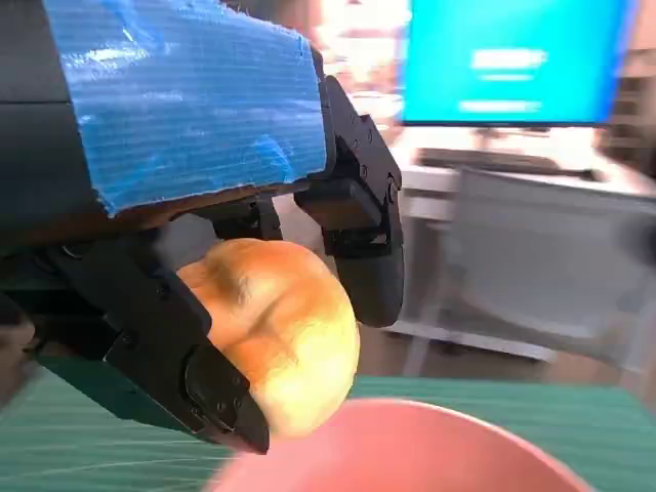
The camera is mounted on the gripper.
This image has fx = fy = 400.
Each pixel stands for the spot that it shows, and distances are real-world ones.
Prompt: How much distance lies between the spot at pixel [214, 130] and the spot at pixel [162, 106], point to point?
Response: ~0.4 inches

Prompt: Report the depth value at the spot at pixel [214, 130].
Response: ~2.6 inches

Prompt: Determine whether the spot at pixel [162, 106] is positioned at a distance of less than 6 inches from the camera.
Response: yep

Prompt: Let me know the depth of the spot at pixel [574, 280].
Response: ~39.3 inches

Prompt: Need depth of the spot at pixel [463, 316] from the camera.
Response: ~45.4 inches

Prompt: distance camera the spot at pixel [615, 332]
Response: ~40.2 inches

